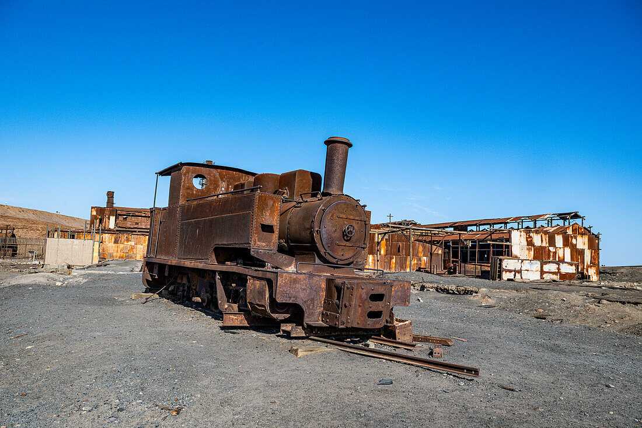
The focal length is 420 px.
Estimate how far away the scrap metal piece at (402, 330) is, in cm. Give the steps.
Edges: (403, 319), (403, 341)
Actual span ≈ 33.2 cm
Span in pixels = 341 − 319 = 22 px
Distance from the camera = focal length × actual span / span in pixels = 420 × 33.2 / 22 = 633.8 cm
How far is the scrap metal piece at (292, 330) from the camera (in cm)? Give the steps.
Edges: (280, 330), (304, 330)
Actual span ≈ 34.5 cm
Span in pixels = 304 − 280 = 24 px
Distance from the camera = focal length × actual span / span in pixels = 420 × 34.5 / 24 = 603.8 cm
